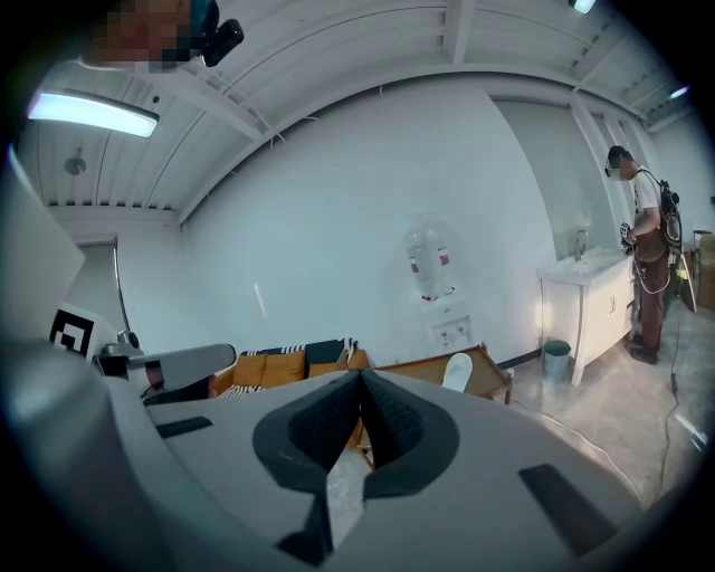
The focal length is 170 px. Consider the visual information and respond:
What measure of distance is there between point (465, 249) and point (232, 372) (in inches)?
103.86

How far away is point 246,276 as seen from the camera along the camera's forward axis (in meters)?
1.652

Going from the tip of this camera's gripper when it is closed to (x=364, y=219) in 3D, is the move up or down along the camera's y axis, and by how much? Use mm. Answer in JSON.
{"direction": "up", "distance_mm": 593}

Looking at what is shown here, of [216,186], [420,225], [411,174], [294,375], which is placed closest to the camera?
[420,225]

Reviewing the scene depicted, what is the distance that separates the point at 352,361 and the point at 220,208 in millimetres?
2392

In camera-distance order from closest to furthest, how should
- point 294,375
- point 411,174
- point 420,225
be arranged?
point 420,225
point 411,174
point 294,375

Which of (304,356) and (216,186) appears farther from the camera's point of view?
(216,186)

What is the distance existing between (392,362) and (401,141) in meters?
1.867

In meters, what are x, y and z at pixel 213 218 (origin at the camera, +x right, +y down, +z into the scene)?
(-1.940, -0.925, 1.723)

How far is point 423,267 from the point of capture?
38.61 inches

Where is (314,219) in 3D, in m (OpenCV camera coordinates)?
(-0.398, -0.596, 1.376)

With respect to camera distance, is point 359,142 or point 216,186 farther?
point 216,186

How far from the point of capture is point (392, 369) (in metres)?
0.775

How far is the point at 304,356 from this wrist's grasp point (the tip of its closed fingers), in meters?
1.563

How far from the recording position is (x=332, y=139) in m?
1.236

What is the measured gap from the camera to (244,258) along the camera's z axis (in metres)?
1.632

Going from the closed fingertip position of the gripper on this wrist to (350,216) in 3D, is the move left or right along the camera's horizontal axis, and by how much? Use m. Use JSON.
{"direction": "left", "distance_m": 0.074}

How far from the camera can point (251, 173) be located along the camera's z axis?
1500 mm

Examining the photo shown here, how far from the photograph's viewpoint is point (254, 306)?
167.1 centimetres

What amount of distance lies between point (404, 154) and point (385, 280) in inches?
40.82

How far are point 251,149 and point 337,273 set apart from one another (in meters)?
1.695

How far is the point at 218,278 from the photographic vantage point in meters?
1.794

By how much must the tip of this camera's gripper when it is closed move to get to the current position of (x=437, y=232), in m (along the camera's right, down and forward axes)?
(0.475, -0.388, 0.838)

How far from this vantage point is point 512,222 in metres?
0.988

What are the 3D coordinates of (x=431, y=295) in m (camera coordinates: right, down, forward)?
(0.454, 0.047, 1.022)

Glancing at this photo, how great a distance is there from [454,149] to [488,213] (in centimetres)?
59.1

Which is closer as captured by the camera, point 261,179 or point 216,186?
point 261,179
